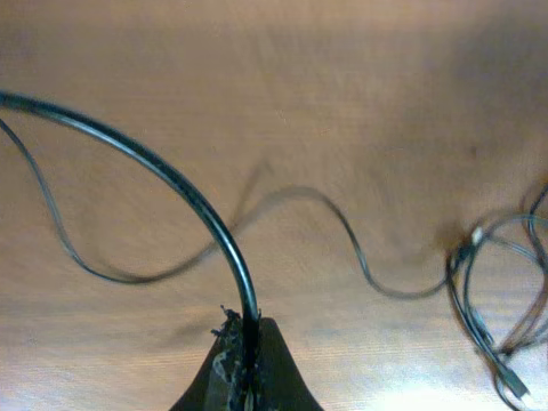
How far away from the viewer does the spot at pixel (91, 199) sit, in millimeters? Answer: 310
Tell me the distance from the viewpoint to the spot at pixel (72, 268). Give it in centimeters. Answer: 30.3
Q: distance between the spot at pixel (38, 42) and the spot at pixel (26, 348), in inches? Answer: 10.4
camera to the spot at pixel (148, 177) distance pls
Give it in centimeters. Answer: 31.7
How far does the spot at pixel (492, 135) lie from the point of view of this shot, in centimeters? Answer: 35.8
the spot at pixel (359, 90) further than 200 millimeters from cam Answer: Yes.
